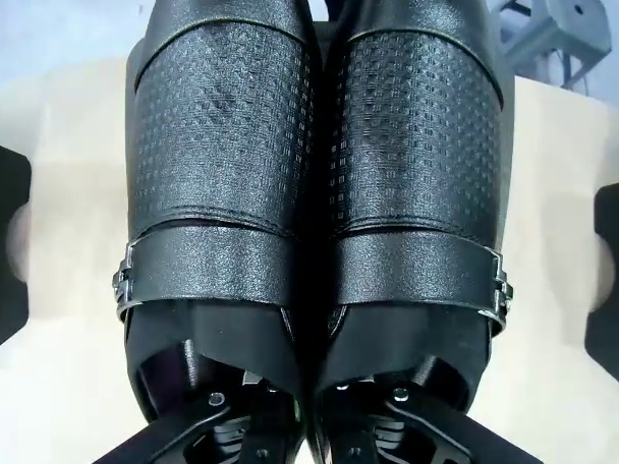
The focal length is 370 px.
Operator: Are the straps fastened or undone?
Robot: Fastened with buckles
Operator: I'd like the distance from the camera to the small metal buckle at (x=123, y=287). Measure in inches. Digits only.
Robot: 4.2
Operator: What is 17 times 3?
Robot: It's 51
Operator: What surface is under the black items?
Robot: A pale, light-coloured surface
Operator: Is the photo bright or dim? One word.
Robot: Bright
